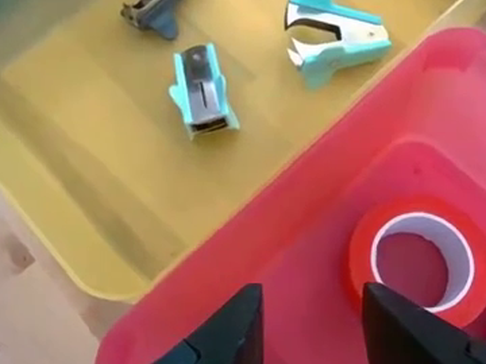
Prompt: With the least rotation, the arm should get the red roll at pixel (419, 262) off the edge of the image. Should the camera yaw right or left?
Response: Left

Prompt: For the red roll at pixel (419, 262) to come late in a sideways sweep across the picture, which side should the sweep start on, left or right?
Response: Left

